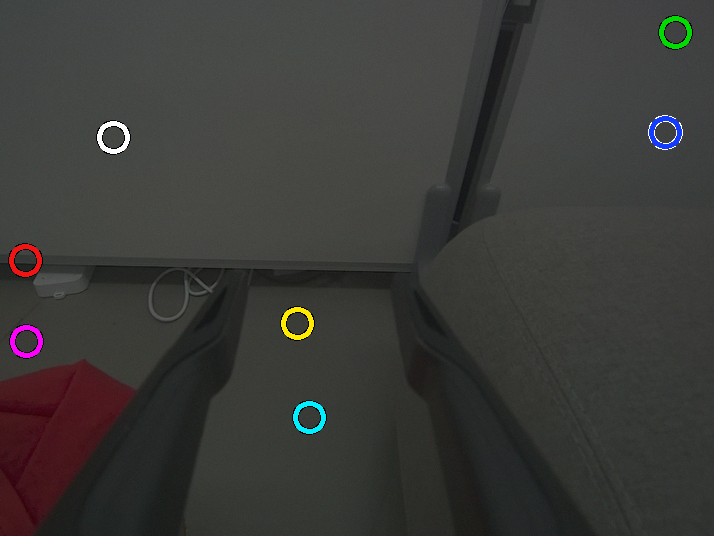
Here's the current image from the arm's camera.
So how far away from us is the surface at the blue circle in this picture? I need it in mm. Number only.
577
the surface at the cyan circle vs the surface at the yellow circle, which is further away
surface at the yellow circle
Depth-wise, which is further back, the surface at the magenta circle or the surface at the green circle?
surface at the magenta circle
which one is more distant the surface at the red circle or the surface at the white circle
surface at the red circle
